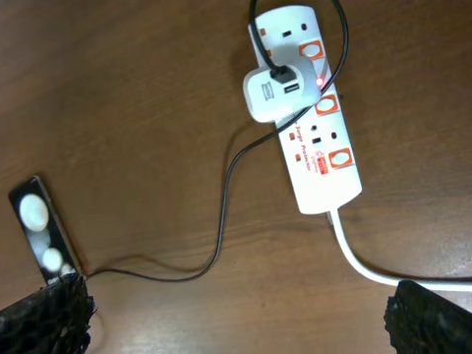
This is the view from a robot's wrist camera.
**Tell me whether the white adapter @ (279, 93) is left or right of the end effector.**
Right

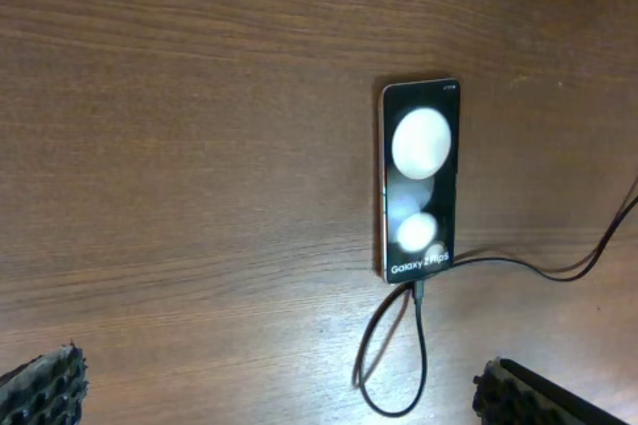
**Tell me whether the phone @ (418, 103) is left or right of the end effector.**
Right

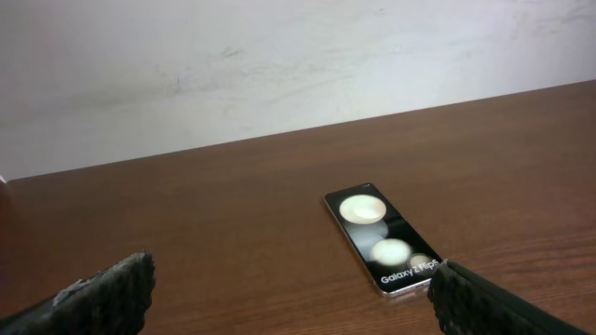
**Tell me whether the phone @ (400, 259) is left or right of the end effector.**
Right

